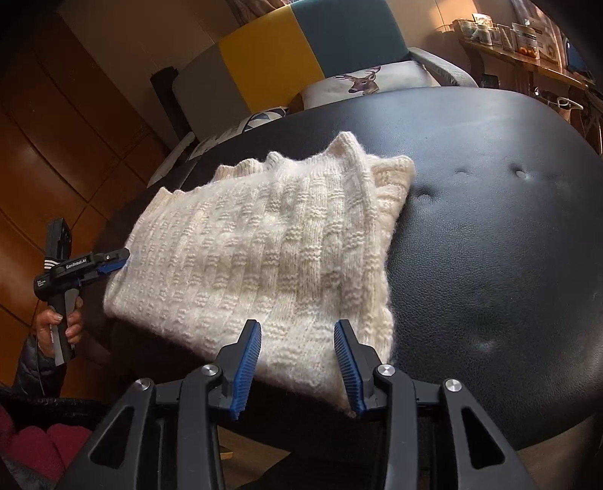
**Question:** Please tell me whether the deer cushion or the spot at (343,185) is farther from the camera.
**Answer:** The deer cushion.

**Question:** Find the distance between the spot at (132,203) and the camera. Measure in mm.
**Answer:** 802 mm.

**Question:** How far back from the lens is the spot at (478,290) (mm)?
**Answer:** 133 mm.

